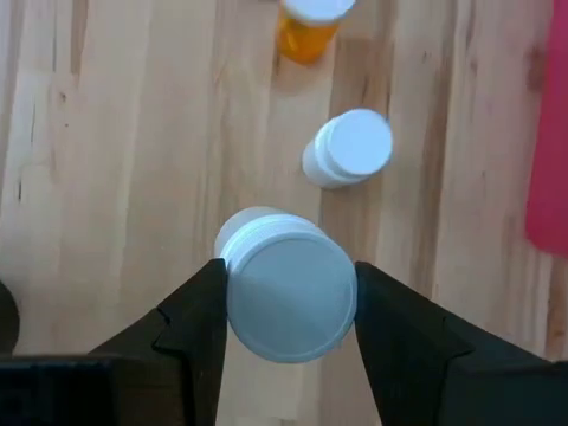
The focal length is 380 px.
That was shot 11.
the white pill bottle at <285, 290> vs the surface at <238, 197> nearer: The white pill bottle at <285, 290>
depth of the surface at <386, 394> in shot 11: 0.08 m
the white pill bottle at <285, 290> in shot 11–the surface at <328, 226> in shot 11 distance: 0.18 m
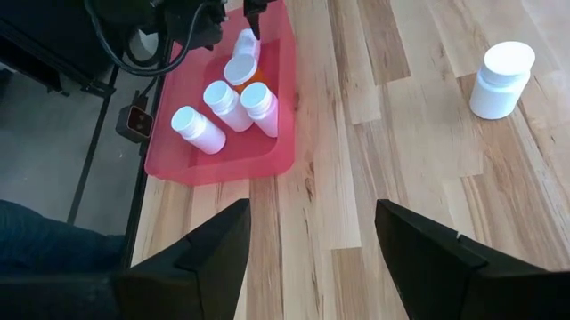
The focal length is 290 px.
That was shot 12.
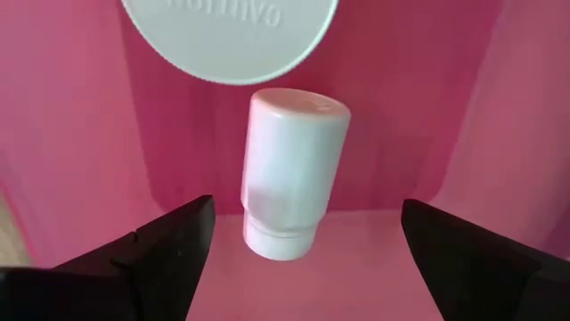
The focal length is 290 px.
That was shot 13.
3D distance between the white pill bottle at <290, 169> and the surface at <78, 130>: 0.10 m
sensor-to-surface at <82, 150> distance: 0.14 m
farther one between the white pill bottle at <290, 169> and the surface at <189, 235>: The white pill bottle at <290, 169>
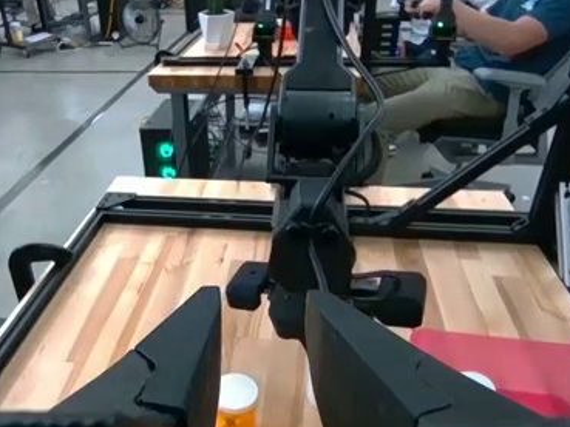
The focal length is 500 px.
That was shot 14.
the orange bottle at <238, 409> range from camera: 0.46 m
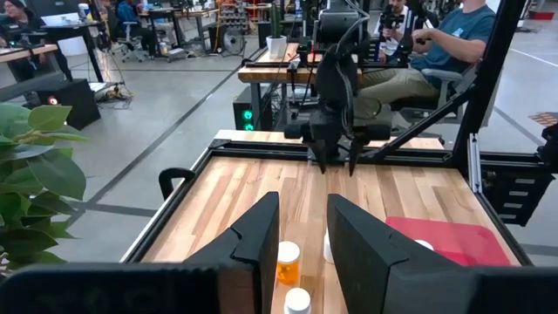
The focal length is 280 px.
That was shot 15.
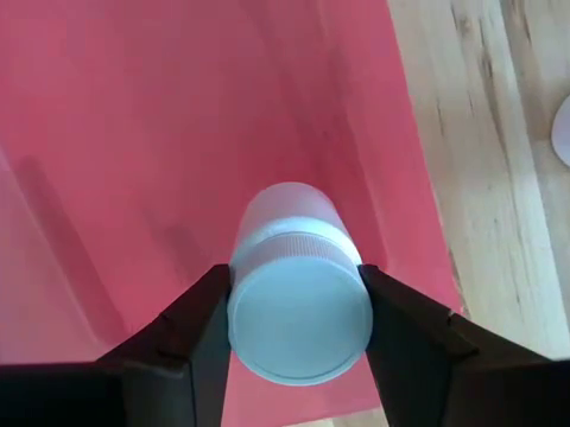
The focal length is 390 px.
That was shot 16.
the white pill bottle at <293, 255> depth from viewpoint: 0.09 m
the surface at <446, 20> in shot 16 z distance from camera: 0.16 m
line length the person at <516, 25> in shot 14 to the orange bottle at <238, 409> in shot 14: 1.89 m
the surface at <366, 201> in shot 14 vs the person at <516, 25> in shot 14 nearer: The surface at <366, 201> in shot 14
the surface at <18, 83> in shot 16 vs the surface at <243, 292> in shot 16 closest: The surface at <243, 292> in shot 16
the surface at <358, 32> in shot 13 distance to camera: 0.13 m
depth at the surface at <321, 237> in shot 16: 0.10 m
